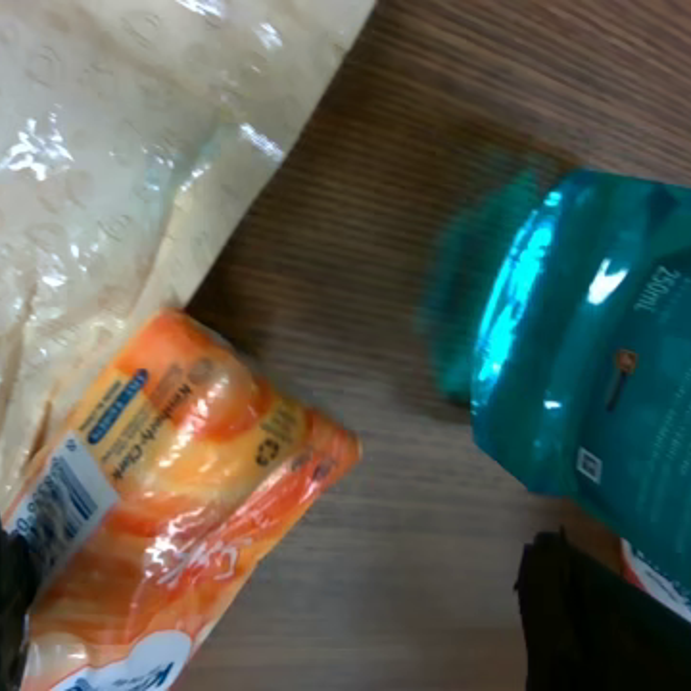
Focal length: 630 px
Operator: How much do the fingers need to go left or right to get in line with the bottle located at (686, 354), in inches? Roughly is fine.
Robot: Right by 3 in
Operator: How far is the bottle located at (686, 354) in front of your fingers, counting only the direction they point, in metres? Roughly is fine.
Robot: 0.03 m
